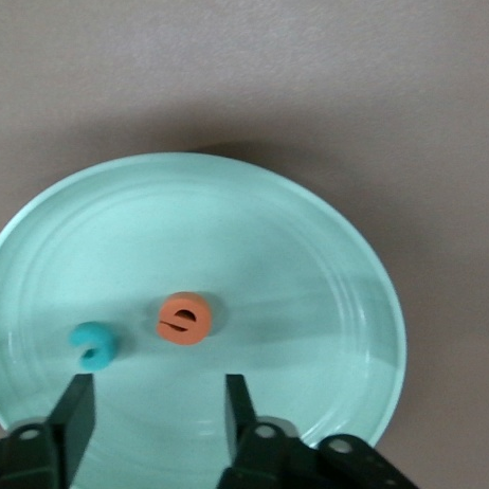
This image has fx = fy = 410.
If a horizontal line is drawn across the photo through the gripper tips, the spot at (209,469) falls below it.
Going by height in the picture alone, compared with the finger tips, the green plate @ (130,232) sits higher.
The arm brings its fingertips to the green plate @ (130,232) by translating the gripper 1.4 cm left, 6.4 cm up and 2.5 cm forward.
